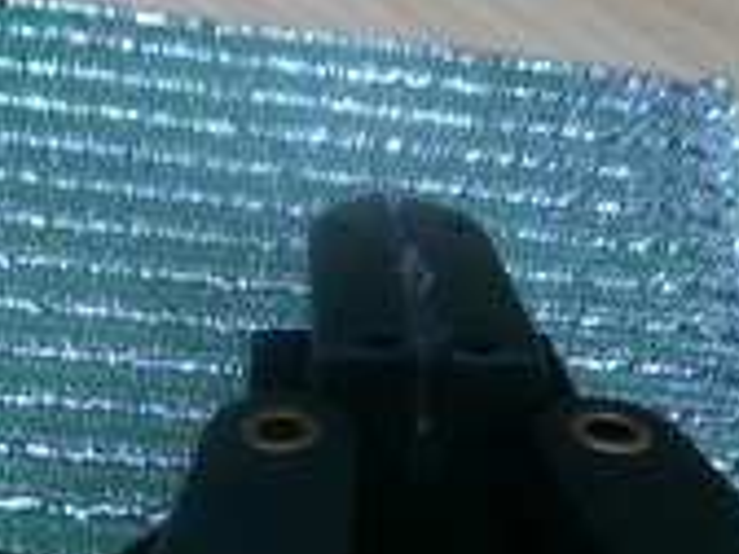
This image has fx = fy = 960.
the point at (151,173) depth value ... 14.5cm.
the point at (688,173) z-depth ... 16.3cm.
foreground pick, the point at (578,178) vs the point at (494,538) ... The point at (494,538).
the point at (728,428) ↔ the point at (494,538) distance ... 7.0cm.
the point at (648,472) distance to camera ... 7.0cm.
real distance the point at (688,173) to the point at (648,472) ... 10.4cm.
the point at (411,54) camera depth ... 16.5cm.
